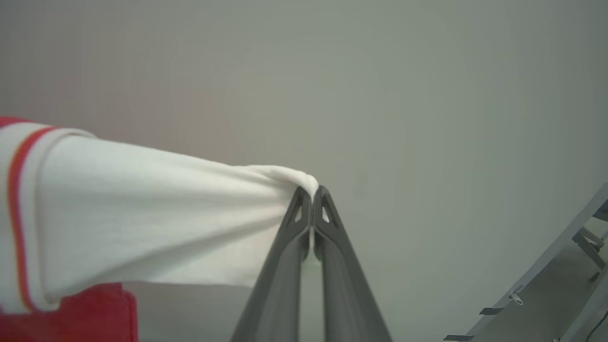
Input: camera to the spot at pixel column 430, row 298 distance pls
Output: about 387mm
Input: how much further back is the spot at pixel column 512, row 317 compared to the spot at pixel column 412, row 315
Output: about 462mm
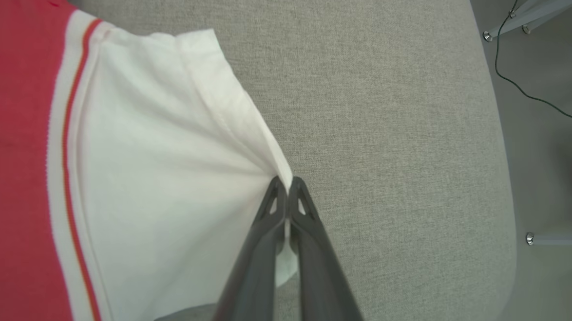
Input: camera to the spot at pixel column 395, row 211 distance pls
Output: about 166mm
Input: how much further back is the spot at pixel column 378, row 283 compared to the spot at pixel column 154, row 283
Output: about 40mm
